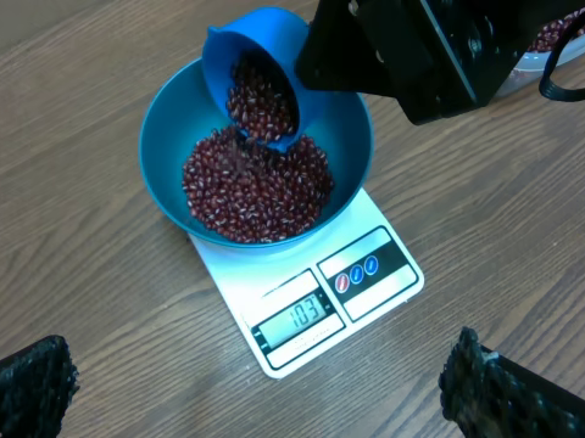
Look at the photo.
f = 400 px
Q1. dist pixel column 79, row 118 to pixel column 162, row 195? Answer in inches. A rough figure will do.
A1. 8 in

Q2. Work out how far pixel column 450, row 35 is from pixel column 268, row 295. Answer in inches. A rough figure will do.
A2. 10 in

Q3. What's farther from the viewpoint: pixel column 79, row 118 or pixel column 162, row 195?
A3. pixel column 79, row 118

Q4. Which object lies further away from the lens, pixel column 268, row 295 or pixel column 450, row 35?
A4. pixel column 268, row 295

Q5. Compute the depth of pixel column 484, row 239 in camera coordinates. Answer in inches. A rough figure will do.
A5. 14 in

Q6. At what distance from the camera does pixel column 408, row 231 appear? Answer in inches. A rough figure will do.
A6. 14 in

